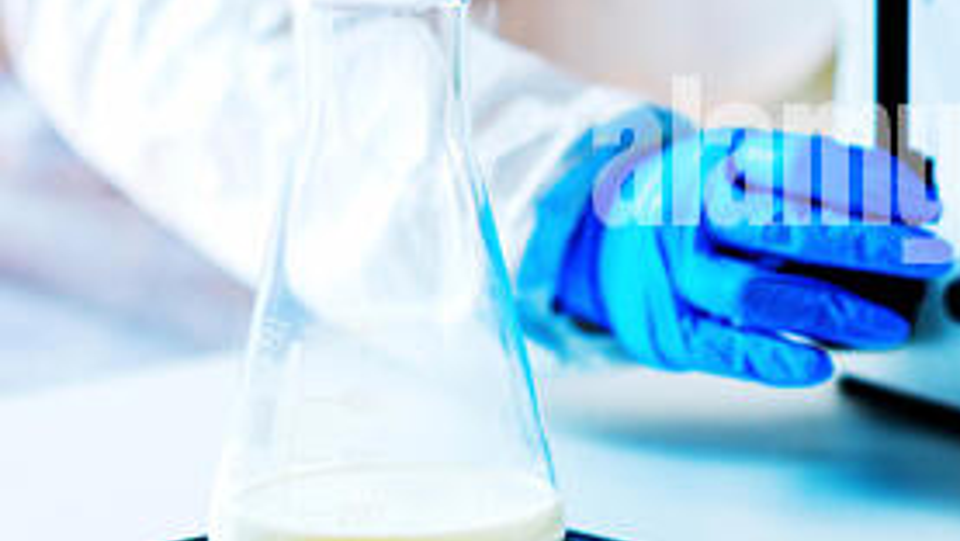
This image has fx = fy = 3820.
what is distance of the erlenmeyer flask at [386, 338] to the camera -> The estimated depth of the erlenmeyer flask at [386, 338] from the camera is 105.8 cm.
So how far away from us is the milk sample in this picture? -> The milk sample appears at a camera distance of 102.6 cm.
Work out how far the spot at pixel [362, 428] is from the camera's viewpoint. -> Judging by eye, the spot at pixel [362, 428] is 105.2 cm from the camera.
What depth would a depth sensor at the camera report for the spot at pixel [379, 456]? -> The spot at pixel [379, 456] lies at roughly 105.3 cm from the camera.
Length of the straight line joining the erlenmeyer flask at [386, 338] and the milk sample at [389, 532]? -> The milk sample at [389, 532] lies at a distance from the erlenmeyer flask at [386, 338] of about 6.1 cm.
The spot at pixel [753, 150] closer than 57 cm to the lens? Reply YES or NO. -> NO
In this picture, how far from the camera is the spot at pixel [684, 532]? -> The depth of the spot at pixel [684, 532] is 115.4 cm.
